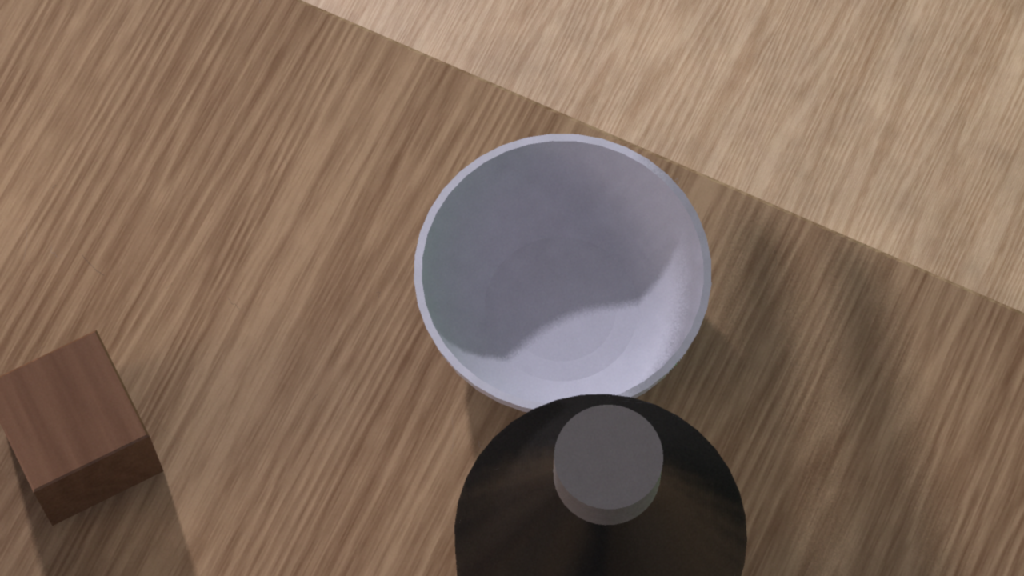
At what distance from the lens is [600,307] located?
3.694ft

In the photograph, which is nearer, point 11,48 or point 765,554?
point 765,554

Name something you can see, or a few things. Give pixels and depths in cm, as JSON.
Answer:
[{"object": "cube", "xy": [75, 428], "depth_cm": 106.4}]

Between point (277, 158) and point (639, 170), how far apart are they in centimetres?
15.2

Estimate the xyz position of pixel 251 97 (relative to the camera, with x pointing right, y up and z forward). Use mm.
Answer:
(-106, 78, 1162)

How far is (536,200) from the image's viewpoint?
1128 millimetres

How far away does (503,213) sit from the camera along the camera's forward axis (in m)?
1.13

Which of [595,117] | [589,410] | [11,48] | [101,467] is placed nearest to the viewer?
[589,410]

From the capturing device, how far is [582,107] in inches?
81.51

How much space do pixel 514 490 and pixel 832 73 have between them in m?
1.29

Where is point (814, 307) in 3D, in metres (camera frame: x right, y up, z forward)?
(0.120, -0.008, 1.130)

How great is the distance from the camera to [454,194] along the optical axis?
3.609 feet

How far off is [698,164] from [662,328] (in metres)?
0.95

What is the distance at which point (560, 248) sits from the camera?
3.721ft

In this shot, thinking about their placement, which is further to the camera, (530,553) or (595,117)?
(595,117)

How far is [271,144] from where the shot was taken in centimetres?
115.5

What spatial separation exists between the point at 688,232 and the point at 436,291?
100 millimetres

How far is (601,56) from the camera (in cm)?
208.5
